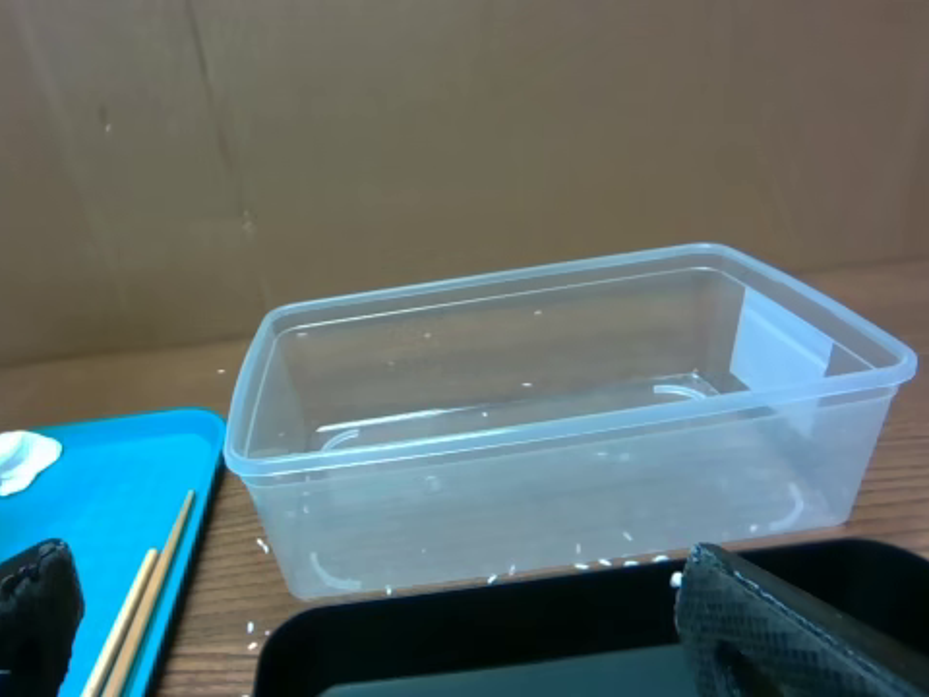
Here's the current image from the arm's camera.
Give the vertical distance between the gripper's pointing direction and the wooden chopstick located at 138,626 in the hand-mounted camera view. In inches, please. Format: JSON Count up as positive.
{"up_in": -7.6}
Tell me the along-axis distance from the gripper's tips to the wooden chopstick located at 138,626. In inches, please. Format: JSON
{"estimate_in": 6.2}
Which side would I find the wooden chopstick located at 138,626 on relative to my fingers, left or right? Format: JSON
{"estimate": "left"}
